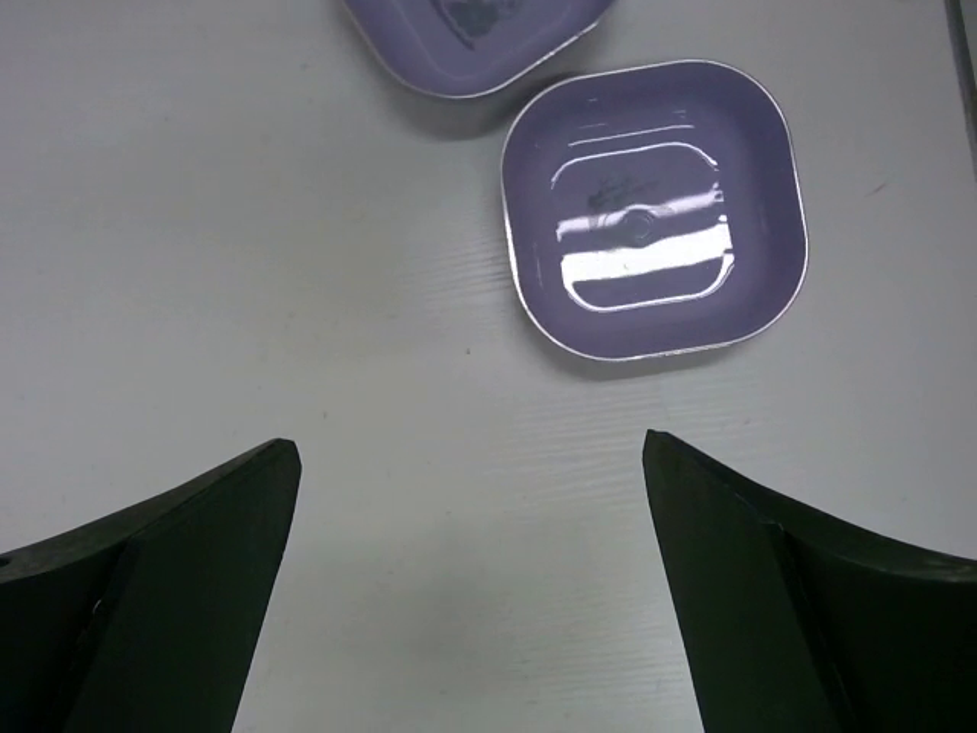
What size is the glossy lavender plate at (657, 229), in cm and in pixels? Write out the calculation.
True span ≈ 14.4 cm
Edges: (509, 234), (797, 188)
Span in pixels = √((797 - 509)² + (234 - 188)²) = 292 px
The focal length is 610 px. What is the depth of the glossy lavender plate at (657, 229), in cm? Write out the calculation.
Distance = focal length · true span / span in pixels = 610 · 14.4 / 292 = 30.1 cm
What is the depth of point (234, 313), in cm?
33.8
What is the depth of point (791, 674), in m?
0.077
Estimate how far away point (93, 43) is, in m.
0.350
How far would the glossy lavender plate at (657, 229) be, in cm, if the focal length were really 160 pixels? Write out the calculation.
Distance = focal length · true span / span in pixels = 160 · 14.4 / 292 = 7.9 cm
